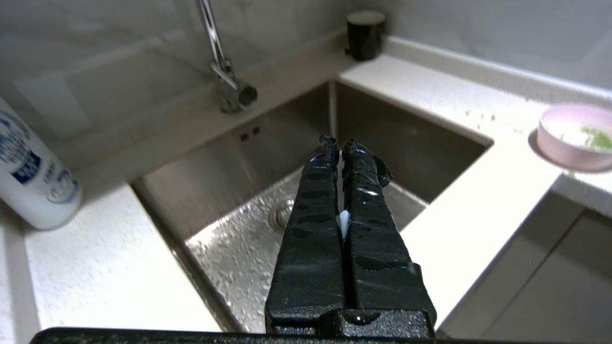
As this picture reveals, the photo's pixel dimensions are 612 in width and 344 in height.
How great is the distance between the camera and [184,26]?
572 millimetres

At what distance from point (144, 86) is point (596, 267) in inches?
32.59

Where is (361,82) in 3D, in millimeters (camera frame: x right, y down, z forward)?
(112, -214, 716)

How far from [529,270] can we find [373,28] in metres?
0.602

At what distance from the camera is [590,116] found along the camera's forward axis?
50.0 cm

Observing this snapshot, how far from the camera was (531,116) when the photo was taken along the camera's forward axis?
22.28 inches

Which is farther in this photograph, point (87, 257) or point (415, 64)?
point (415, 64)

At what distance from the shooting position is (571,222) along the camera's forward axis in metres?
0.495

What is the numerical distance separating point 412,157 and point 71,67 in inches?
25.34

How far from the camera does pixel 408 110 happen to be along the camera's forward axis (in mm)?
635

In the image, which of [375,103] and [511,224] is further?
[375,103]

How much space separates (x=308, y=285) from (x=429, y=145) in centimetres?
61.3

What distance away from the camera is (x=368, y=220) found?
3.75 inches

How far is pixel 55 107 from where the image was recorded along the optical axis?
502 millimetres

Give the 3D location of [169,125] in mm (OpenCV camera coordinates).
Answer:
(-287, -103, 629)

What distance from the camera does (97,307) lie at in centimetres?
35.9

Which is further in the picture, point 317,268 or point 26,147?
point 26,147

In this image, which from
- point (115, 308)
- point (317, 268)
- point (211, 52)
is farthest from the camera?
point (211, 52)

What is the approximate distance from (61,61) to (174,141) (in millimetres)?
207

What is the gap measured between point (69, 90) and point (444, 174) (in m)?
0.689

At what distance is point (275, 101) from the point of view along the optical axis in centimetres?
68.3

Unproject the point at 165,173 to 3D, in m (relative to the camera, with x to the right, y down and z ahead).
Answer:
(-0.265, -0.005, 0.563)

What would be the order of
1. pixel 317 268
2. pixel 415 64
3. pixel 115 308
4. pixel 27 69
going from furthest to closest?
pixel 415 64
pixel 27 69
pixel 115 308
pixel 317 268
